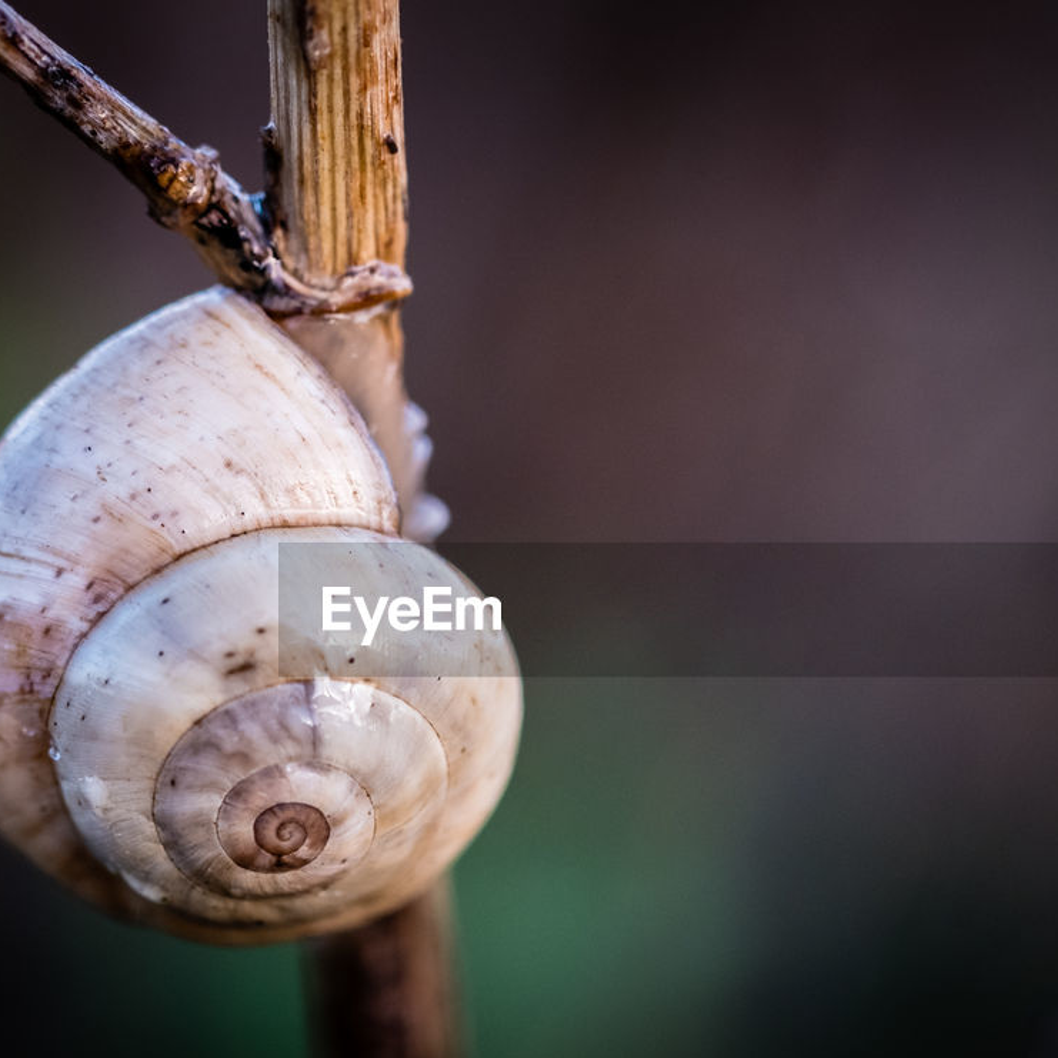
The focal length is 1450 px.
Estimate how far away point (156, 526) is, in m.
0.034
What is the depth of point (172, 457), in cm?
3.4
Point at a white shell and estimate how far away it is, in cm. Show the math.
Location: (189, 640)
Endpoints: (69, 371), (337, 925)
Size in pixels = sqrt((337 - 69)^2 + (925 - 371)^2) = 615 px
Actual size: about 1.5 cm
Depth = focal length * actual size / size in pixels = 1450 * 1.5 / 615 = 3.5 cm
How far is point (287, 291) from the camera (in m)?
0.034
